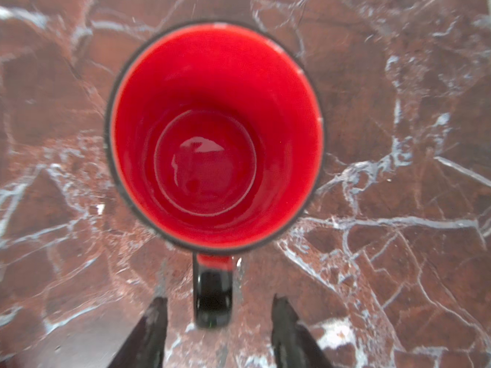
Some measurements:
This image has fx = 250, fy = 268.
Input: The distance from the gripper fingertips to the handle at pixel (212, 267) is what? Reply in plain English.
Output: The distance from the fingertips to the handle at pixel (212, 267) is 1.4 cm.
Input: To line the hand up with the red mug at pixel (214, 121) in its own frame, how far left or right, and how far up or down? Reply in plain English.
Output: In the gripper's own frame, pointing the fingers straight at the red mug at pixel (214, 121) calls for a shift of 0.1 cm to the right and 3.6 cm up.
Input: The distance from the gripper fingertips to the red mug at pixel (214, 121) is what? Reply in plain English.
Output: The distance from the fingertips to the red mug at pixel (214, 121) is 11.1 cm.
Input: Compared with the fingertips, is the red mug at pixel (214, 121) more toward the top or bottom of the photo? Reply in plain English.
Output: The red mug at pixel (214, 121) is nearer the top of the photo than the fingertips.
